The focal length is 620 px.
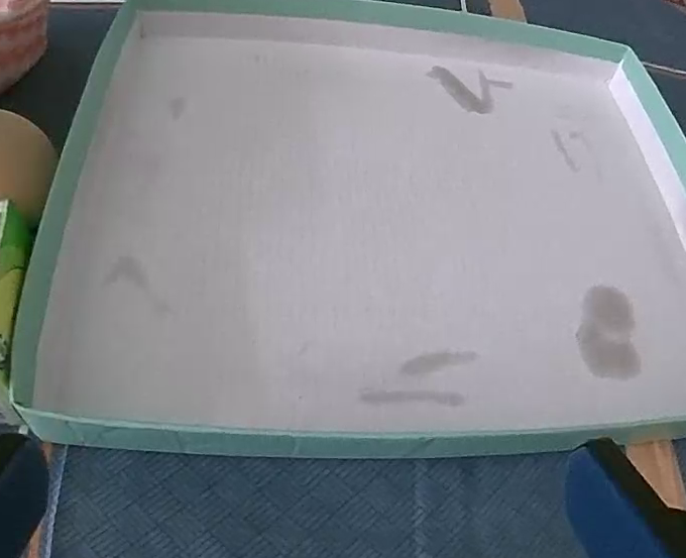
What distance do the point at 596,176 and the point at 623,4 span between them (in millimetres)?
249

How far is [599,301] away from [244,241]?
15.3 cm

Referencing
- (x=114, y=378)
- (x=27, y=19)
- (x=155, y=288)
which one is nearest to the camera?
(x=114, y=378)

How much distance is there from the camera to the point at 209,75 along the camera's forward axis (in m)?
0.296

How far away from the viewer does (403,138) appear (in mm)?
291

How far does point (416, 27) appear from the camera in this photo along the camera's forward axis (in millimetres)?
321

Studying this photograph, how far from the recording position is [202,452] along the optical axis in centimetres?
19.1

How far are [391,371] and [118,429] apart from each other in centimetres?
9.8

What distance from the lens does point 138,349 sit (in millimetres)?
209

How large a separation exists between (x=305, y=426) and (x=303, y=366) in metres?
0.022

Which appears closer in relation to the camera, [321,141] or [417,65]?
[321,141]

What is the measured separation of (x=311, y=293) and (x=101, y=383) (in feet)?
0.277

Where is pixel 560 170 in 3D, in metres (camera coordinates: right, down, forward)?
(0.110, -0.054, 0.297)

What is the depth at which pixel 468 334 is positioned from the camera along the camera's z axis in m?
0.235

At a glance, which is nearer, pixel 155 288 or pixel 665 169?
pixel 155 288

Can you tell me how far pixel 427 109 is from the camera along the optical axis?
0.306m

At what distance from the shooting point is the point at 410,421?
21.2 cm

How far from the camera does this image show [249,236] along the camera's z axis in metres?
0.245

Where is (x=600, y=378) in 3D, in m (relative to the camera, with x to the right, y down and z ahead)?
(0.104, 0.040, 0.232)

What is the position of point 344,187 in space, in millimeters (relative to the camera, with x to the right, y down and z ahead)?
(1, -40, 267)

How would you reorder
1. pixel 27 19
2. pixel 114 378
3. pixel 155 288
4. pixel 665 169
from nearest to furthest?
pixel 114 378 → pixel 155 288 → pixel 27 19 → pixel 665 169

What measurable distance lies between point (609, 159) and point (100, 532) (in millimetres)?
295

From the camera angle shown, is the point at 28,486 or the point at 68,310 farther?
the point at 68,310
